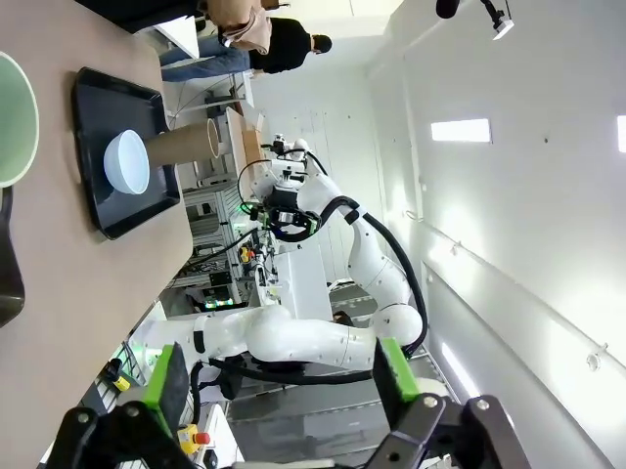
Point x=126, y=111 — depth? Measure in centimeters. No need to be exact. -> approximately 63 cm
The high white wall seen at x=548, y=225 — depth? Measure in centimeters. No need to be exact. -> approximately 182 cm
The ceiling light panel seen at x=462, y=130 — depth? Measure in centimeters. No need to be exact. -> approximately 272 cm
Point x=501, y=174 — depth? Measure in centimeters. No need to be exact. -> approximately 227 cm
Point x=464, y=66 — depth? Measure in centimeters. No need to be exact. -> approximately 240 cm
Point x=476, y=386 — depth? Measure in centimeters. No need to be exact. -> approximately 299 cm
